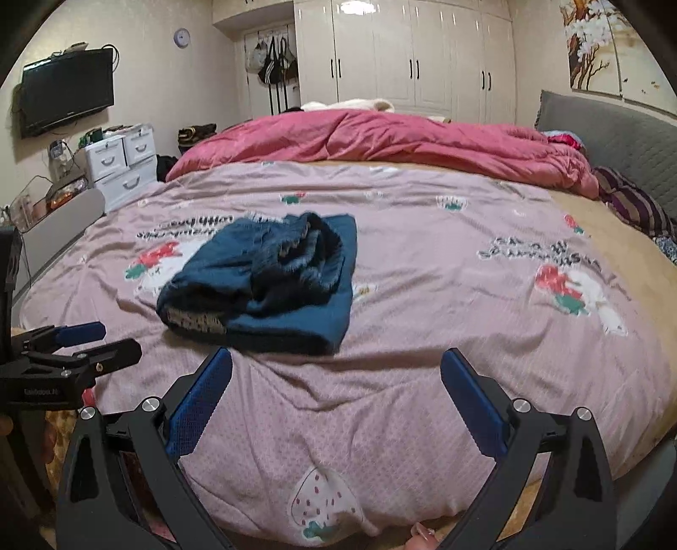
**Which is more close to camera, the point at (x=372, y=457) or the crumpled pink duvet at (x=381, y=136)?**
The point at (x=372, y=457) sits closer.

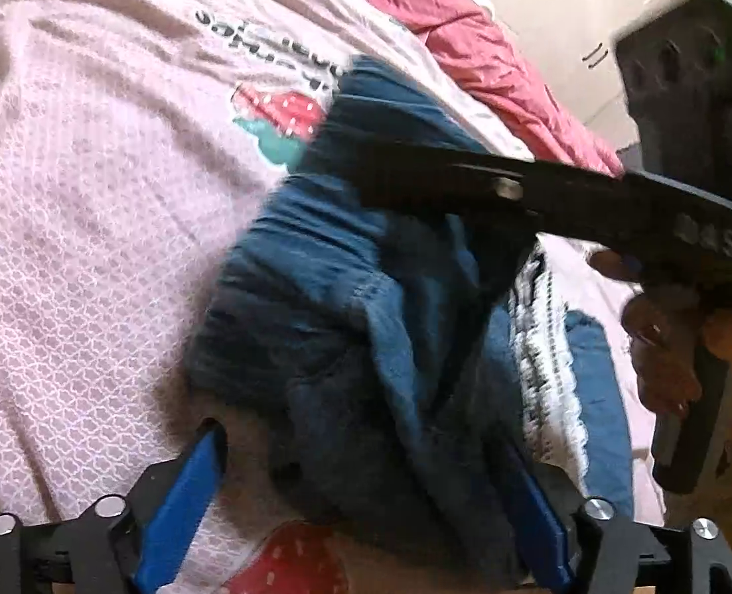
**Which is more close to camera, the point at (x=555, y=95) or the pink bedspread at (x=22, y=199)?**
The pink bedspread at (x=22, y=199) sits closer.

